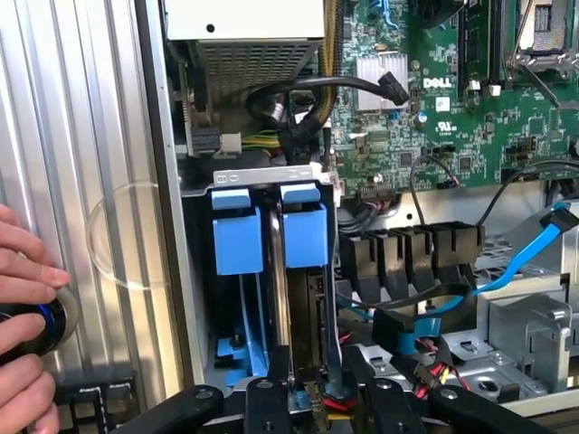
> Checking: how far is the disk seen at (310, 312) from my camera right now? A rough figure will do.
0.18 m
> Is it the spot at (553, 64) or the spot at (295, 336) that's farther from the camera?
The spot at (553, 64)
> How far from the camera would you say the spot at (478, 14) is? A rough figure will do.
0.28 m
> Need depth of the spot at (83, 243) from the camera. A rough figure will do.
0.30 m
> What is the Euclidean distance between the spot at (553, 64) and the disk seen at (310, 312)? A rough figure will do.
0.32 m
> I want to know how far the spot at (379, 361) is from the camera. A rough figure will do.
0.25 m
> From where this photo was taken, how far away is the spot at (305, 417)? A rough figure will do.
0.18 m
